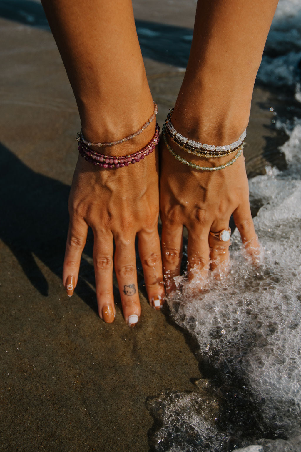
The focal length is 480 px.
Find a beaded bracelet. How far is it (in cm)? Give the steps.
Pixel: (199, 145)
Opposite edges: (167, 133), (234, 151)
Size in the image = sqrt((234 - 167)^2 + (151 - 133)^2) = 69 px
True size: about 5.4 cm
Depth = focal length * true size / size in the image = 480 * 5.4 / 69 = 37.6 cm
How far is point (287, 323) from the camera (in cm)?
39.9
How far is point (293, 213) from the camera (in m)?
0.50
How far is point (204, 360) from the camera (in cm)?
38.7
